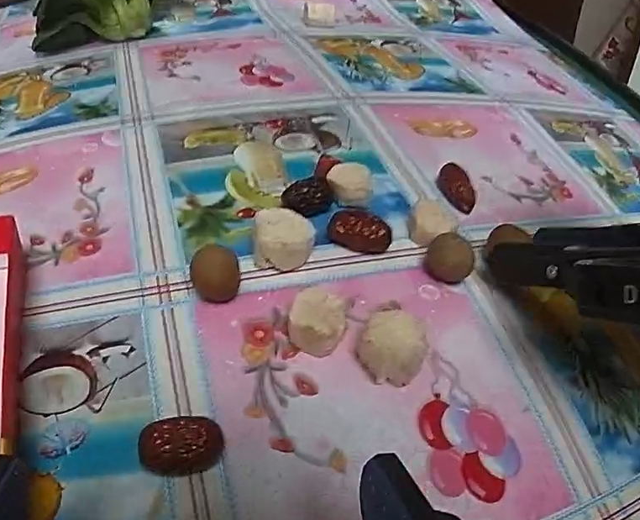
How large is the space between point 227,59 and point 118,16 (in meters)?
0.107

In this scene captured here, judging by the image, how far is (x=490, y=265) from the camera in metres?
0.240

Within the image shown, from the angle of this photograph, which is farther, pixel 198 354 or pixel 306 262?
pixel 306 262

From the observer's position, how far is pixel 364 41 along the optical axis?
45.2 cm

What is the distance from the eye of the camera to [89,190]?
0.253 m

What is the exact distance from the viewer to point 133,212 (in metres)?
0.244

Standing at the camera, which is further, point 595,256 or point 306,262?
point 306,262

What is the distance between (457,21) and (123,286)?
51.4 cm

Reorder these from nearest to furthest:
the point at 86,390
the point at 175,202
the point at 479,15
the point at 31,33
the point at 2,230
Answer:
the point at 86,390 < the point at 2,230 < the point at 175,202 < the point at 31,33 < the point at 479,15

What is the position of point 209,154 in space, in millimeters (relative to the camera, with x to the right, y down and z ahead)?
(-60, -61, 285)

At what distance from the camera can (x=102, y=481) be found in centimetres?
14.6

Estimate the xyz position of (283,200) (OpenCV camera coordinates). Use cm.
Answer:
(-1.7, -2.9, 25.0)

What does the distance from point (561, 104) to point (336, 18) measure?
236mm

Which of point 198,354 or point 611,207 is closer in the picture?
point 198,354

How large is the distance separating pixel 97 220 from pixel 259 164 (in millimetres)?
94

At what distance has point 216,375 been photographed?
0.183 meters

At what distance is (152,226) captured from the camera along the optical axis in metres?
0.238

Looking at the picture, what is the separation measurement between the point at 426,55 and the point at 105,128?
11.68 inches

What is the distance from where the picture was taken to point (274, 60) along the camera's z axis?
0.390 metres

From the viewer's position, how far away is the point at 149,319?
7.76 inches

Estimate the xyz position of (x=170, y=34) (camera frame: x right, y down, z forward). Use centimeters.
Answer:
(-12.5, -21.1, 42.8)

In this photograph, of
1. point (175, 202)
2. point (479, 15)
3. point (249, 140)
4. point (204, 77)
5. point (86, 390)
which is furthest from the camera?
point (479, 15)
